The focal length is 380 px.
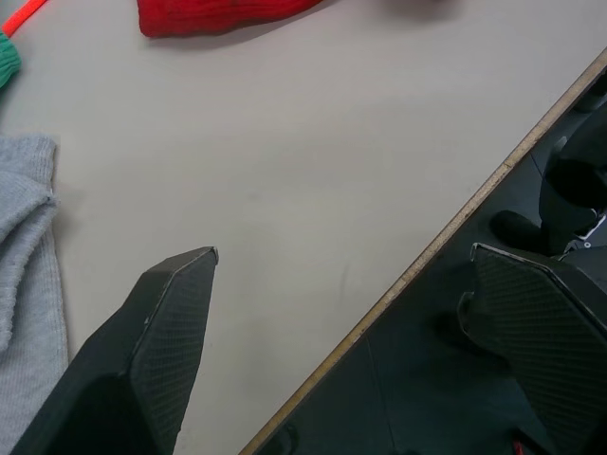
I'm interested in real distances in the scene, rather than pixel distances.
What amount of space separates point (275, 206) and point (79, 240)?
0.291 ft

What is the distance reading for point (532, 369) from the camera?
74 millimetres

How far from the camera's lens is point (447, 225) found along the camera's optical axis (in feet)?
0.42

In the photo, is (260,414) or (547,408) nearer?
(547,408)

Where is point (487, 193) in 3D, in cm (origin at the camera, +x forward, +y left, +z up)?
(12.7, -6.3, 1.1)

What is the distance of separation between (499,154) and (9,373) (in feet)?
0.65

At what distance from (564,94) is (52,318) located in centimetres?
20.8

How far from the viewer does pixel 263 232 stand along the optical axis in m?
0.14

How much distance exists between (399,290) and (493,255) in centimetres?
3.9

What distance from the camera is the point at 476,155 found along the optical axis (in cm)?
13.6

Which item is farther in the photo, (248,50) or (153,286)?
(248,50)

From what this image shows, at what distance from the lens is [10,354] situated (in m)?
0.14

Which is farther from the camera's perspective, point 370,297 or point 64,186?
point 64,186

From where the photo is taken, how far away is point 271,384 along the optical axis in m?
0.12

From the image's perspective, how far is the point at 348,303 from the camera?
0.13 meters

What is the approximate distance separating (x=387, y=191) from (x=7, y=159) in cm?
18.2

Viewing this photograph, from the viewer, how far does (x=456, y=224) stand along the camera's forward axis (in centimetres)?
12.6

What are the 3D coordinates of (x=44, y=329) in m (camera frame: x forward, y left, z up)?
(0.141, 0.100, -0.039)

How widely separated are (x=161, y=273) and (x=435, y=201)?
0.10 metres

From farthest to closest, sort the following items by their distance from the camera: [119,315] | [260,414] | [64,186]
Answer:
[64,186] > [260,414] > [119,315]

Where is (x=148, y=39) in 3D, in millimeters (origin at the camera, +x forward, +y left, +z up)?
(206, 87, 105)

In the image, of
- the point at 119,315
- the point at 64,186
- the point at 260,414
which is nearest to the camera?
the point at 119,315

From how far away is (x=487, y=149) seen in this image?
13.6cm
